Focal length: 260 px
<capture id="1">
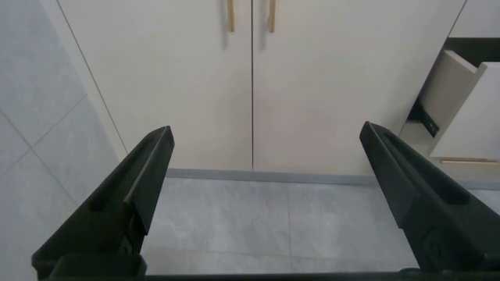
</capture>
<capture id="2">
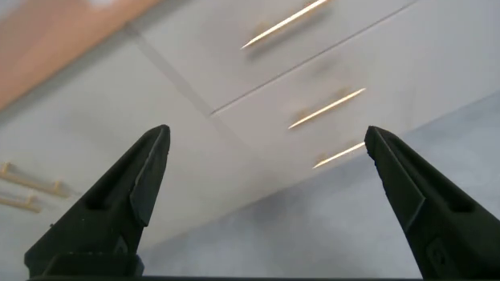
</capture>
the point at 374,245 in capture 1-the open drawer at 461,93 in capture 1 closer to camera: open drawer at 461,93 in capture 1
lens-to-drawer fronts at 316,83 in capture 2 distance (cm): 53.8
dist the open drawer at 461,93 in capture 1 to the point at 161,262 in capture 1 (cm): 83.3
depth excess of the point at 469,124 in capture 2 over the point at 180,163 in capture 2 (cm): 22.0
